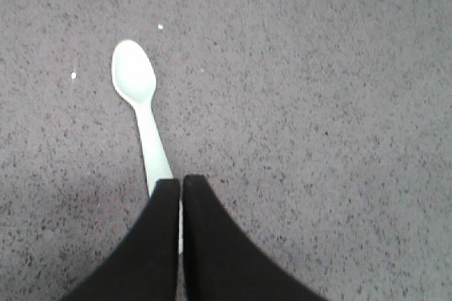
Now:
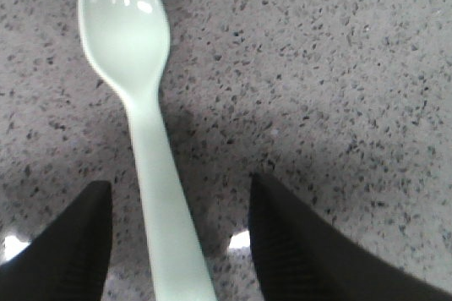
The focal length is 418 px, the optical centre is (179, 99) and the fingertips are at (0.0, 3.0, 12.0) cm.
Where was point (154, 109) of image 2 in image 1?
[149, 111]
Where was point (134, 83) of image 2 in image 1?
[138, 99]
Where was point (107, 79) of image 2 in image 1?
[125, 97]
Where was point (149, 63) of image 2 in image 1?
[146, 91]
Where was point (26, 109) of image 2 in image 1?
[82, 114]
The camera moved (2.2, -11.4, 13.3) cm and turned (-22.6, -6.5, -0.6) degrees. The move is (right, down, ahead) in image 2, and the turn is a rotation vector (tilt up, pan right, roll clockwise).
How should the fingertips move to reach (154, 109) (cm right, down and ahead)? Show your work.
Same point in image 1: (149, 111)
Lens distortion: small
With the camera's turn undone = (149, 111) rotated by (22.6, 6.5, 0.6) degrees = (197, -61)
Disparity in y = -61 - 109 = -170 px
Pixels from centre = -61 - 99 = -160 px
Depth = (focal length · move down - pixels from centre · move ahead) / disparity = (418 · (-11.4) - (-160) · 13.3) / (-170) = (-4765.2 - (-2128)) / (-170) = -2637.2 / (-170) = 15.5 cm
Right of the camera = (x - centre x) · depth / focal length = (154 - 179) · 15.5 / 418 = -0.9 cm
Down from the camera = (y - centre y) · depth / focal length = (109 - 99) · 15.5 / 418 = 0.4 cm
Offset = (right, down, depth) - fingertips = (-0.9, 0.4, 15.5) - (0.0, 3.0, 12.0) = (-0.9, -2.6, 3.5) cm
Between the fingers? no
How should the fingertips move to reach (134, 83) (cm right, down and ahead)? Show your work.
Same point in image 1: (138, 99)
Lens distortion: small
With the camera's turn undone = (138, 99) rotated by (22.6, 6.5, 0.6) degrees = (186, -75)
Disparity in y = -75 - 83 = -158 px
Pixels from centre = -75 - 99 = -174 px
Depth = (focal length · move down - pixels from centre · move ahead) / disparity = (418 · (-11.4) - (-174) · 13.3) / (-158) = (-4765.2 - (-2314.2)) / (-158) = -2451 / (-158) = 15.5 cm
Right of the camera = (x - centre x) · depth / focal length = (134 - 179) · 15.5 / 418 = -1.7 cm
Down from the camera = (y - centre y) · depth / focal length = (83 - 99) · 15.5 / 418 = -0.6 cm
Offset = (right, down, depth) - fingertips = (-1.7, -0.6, 15.5) - (0.0, 3.0, 12.0) = (-1.7, -3.6, 3.5) cm
Between the fingers? no
